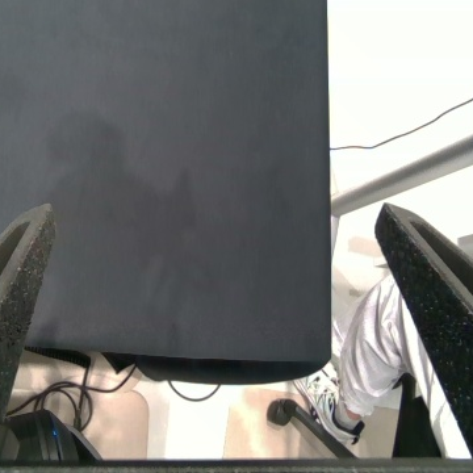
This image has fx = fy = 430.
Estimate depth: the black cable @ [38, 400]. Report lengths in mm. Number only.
1023
